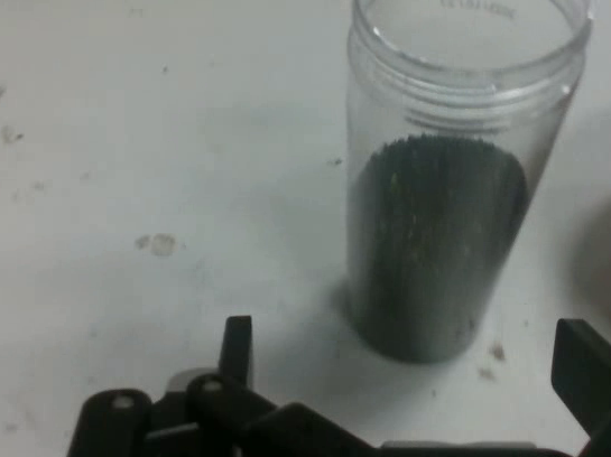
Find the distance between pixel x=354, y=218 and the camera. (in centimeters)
25.5 cm
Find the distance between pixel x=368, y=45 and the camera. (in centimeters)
18.5 cm
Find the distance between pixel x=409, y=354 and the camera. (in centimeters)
30.1 cm
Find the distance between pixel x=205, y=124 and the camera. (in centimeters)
39.0 cm
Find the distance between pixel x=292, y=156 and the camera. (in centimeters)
37.5 cm
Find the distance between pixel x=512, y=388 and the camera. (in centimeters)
30.0 cm
